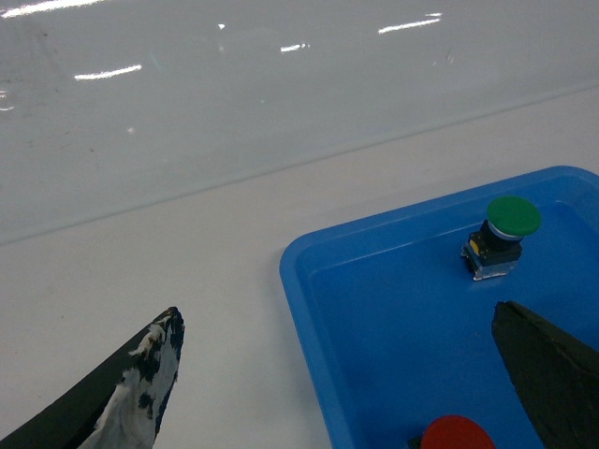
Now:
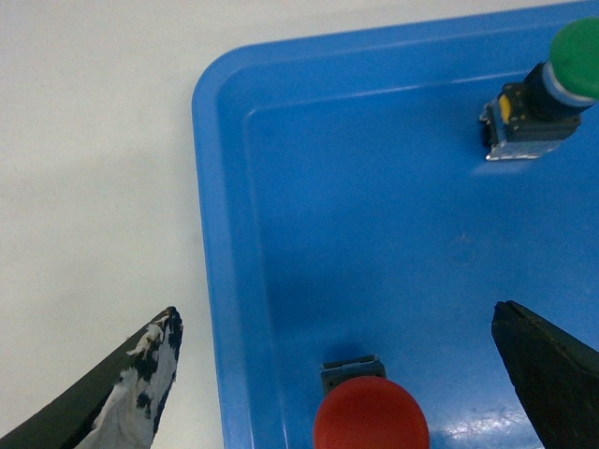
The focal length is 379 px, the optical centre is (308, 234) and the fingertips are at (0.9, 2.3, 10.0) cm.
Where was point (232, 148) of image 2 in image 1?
[309, 295]
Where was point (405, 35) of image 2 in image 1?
[401, 214]
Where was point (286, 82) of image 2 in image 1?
[334, 251]
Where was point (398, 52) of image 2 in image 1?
[400, 224]
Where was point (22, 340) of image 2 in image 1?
out of view
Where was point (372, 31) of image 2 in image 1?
[381, 214]
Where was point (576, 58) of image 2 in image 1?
[503, 217]
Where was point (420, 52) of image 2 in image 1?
[413, 222]
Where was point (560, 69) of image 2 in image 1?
[496, 223]
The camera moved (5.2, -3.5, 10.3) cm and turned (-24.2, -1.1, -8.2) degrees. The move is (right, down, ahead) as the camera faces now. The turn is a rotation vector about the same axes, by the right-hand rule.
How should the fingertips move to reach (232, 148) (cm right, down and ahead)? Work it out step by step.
Match in image 1: (309, 295)
Lens distortion: small
Corrected for the turn = (309, 295) rotated by (24.2, 1.1, 8.2) degrees = (319, 133)
Parallax in x = 319 - 232 = 87 px
Pixels from centre = 319 - 308 = 11 px
Depth = (focal length * move right - pixels from centre * move ahead) / parallax = (379 * 5.2 - 11 * 10.3) / 87 = (1970.8 - 113.3) / 87 = 1857.5 / 87 = 21.4 cm
Right of the camera = (x - centre x) * depth / focal length = (232 - 308) * 21.4 / 379 = -4.3 cm
Down from the camera = (y - centre y) * depth / focal length = (148 - 234) * 21.4 / 379 = -4.9 cm
From the fingertips = (right, down, depth) - fingertips = (-4.3, -4.9, 21.4) - (0.9, 2.3, 10.0) = (-5.2, -7.2, 11.4) cm
Between the fingers? no
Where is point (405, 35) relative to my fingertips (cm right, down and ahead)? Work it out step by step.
Match in image 1: (401, 214)
Lens distortion: small
Corrected for the turn = (401, 214) rotated by (24.2, 1.1, 8.2) degrees = (435, 56)
Parallax in x = 435 - 405 = 30 px
Pixels from centre = 435 - 308 = 127 px
Depth = (focal length * move right - pixels from centre * move ahead) / parallax = (379 * 5.2 - 127 * 10.3) / 30 = (1970.8 - 1308.1) / 30 = 662.7 / 30 = 22.1 cm
Right of the camera ~ 5.7 cm
Down from the camera ~ -11.8 cm
From the fingertips = (right, down, depth) - fingertips = (5.7, -11.8, 22.1) - (0.9, 2.3, 10.0) = (4.8, -14.1, 12.1) cm
Between the fingers? no
